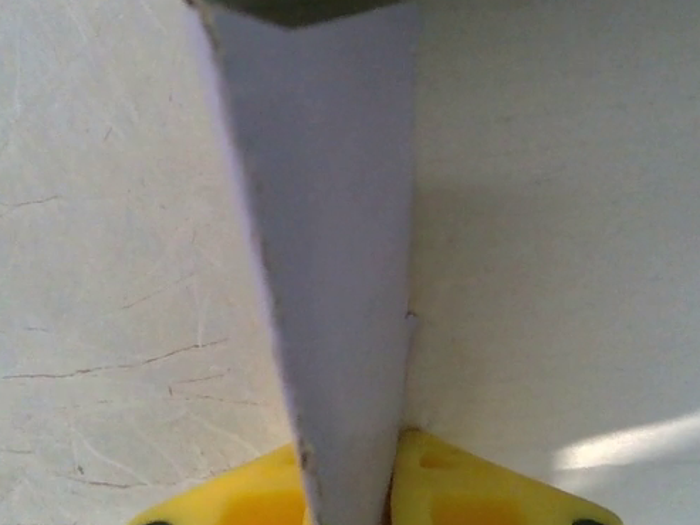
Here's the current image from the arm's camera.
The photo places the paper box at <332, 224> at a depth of seven centimetres.
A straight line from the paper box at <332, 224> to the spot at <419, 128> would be five centimetres long.
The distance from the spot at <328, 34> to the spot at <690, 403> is ten centimetres.
